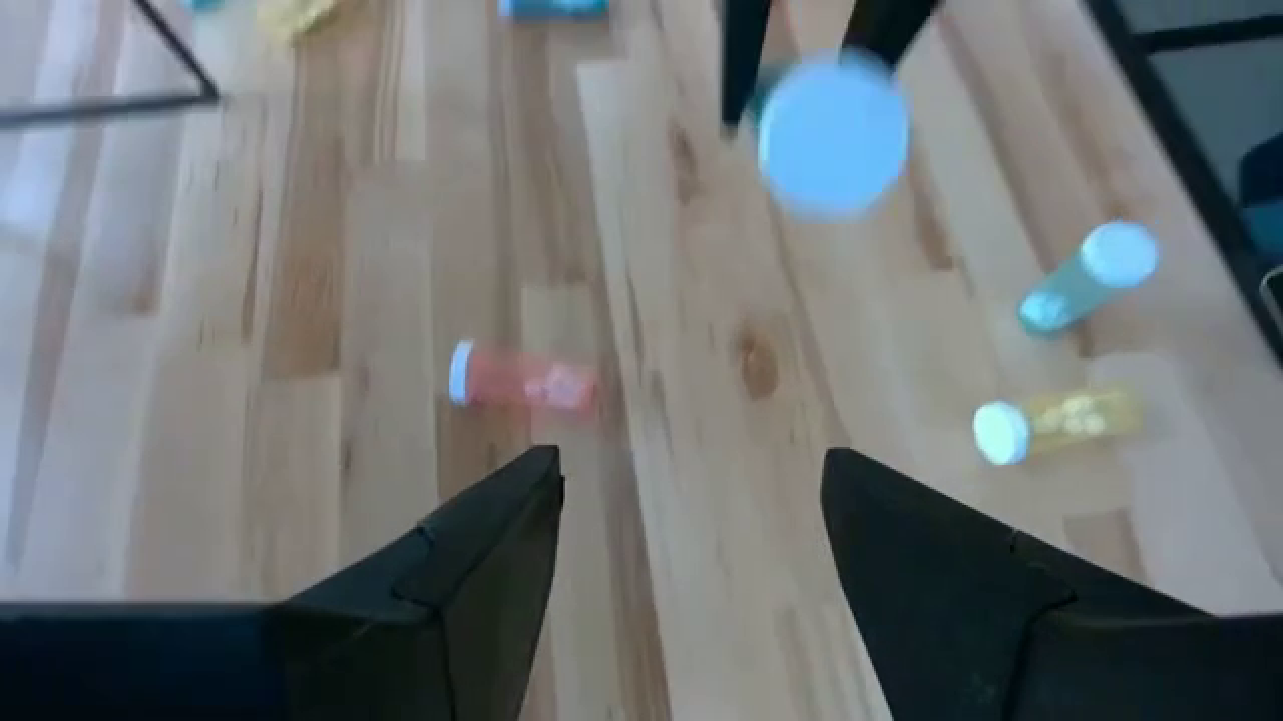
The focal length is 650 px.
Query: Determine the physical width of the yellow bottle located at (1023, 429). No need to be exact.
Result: ~2 centimetres
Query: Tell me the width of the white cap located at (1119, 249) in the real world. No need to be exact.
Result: ~3 centimetres
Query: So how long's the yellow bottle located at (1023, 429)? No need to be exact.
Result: ~8 centimetres
